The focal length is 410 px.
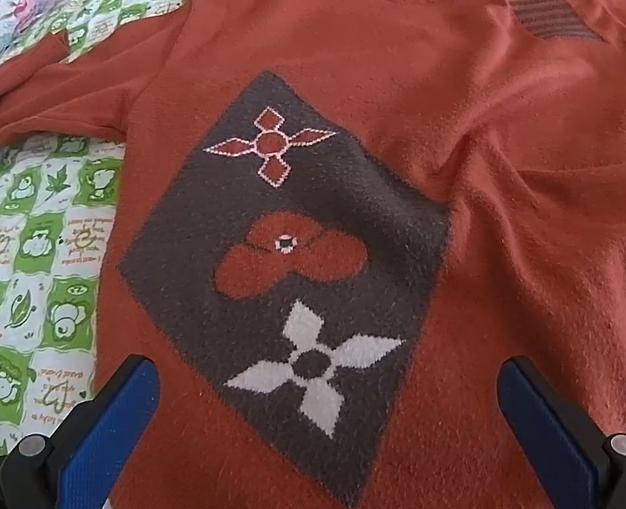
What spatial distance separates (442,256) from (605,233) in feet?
0.294

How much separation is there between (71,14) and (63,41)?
0.234ft

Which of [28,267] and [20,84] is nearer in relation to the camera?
[28,267]

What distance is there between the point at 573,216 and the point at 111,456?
0.744ft

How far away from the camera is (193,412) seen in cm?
15.6

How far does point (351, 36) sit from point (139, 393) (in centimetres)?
28.8

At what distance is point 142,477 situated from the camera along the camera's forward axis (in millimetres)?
145

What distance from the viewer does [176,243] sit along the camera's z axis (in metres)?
0.201

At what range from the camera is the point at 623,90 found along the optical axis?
0.241 m

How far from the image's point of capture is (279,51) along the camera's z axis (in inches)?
10.88

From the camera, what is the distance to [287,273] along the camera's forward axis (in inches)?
7.39

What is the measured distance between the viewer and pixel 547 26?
297 millimetres

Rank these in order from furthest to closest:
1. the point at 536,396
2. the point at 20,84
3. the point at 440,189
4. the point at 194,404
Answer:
1. the point at 20,84
2. the point at 440,189
3. the point at 194,404
4. the point at 536,396

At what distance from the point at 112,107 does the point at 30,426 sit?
22.2 centimetres

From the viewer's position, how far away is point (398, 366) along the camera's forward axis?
0.159 meters

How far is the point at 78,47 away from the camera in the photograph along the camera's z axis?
0.366 metres

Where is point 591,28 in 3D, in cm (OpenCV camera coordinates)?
(27.4, -22.2, 28.7)

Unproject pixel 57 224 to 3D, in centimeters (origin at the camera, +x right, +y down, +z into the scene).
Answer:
(-17.1, -1.8, 23.3)

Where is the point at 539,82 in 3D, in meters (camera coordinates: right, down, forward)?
(0.164, -0.125, 0.245)

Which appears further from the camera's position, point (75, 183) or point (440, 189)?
point (75, 183)

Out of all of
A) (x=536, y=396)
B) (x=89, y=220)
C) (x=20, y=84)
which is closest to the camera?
(x=536, y=396)

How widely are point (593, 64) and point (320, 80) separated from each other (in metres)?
0.243

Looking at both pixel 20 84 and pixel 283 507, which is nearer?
pixel 283 507
